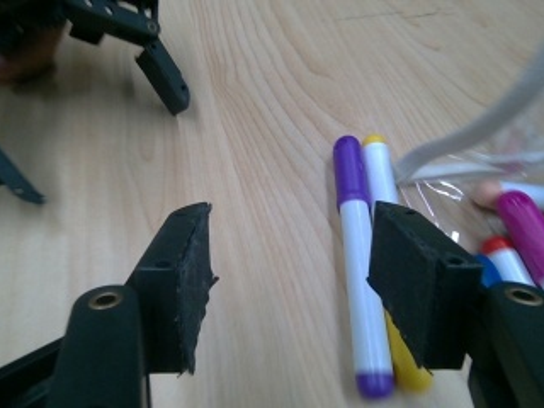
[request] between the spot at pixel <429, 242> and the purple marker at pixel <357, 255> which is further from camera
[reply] purple marker at pixel <357, 255>
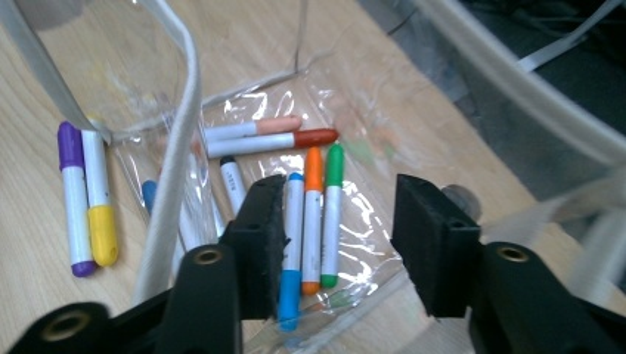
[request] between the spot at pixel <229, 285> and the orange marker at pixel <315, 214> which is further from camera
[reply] orange marker at pixel <315, 214>
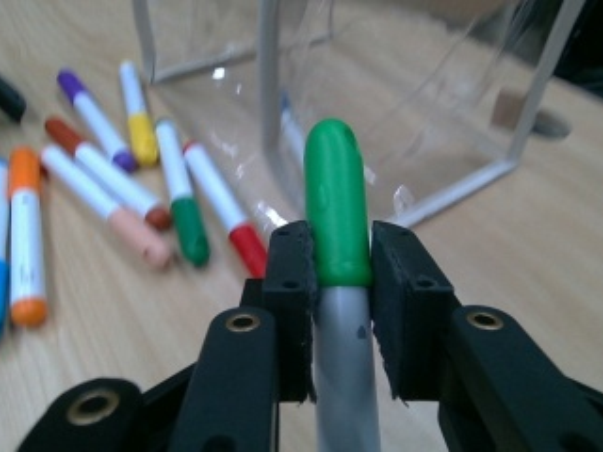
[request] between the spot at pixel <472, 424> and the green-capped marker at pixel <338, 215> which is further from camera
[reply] green-capped marker at pixel <338, 215>
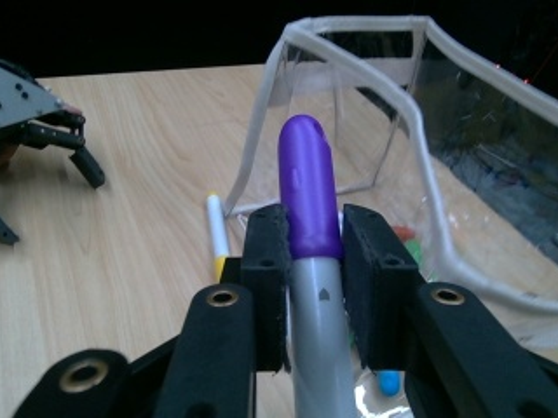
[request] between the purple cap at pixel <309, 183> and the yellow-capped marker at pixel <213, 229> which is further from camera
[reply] yellow-capped marker
